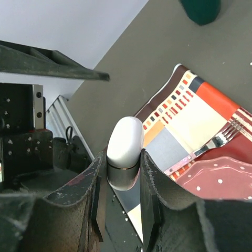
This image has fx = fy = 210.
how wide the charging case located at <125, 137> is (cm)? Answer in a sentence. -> I'd estimate 2.2 cm.
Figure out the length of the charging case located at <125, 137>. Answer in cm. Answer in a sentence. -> It's about 5.2 cm long.
